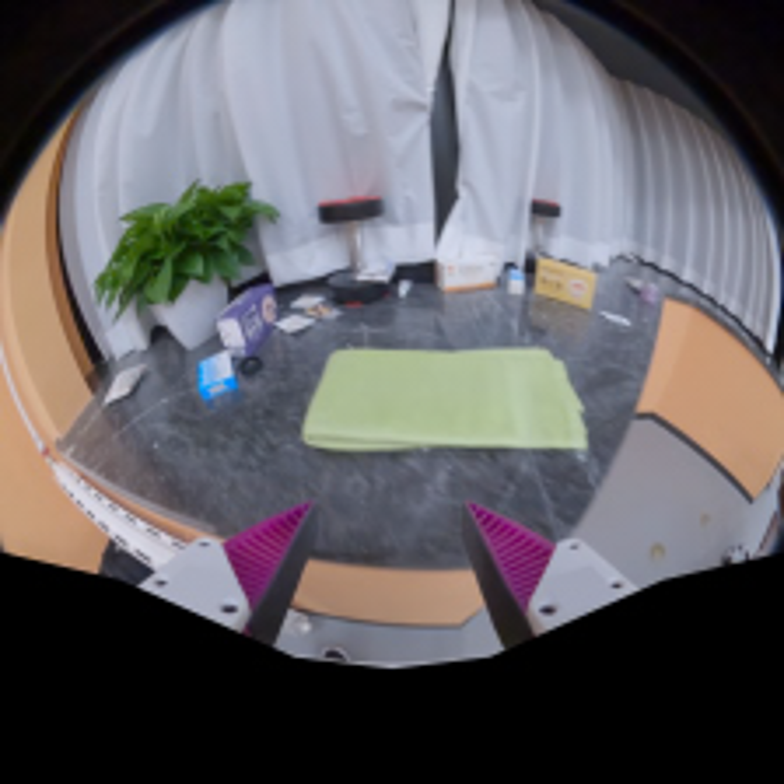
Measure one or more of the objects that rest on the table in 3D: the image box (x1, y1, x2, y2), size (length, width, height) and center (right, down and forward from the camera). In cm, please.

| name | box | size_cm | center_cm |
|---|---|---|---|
| green folded towel | [304, 350, 588, 452] | [38.9, 19.4, 2.3] | [8.4, 0.4, 44.0] |

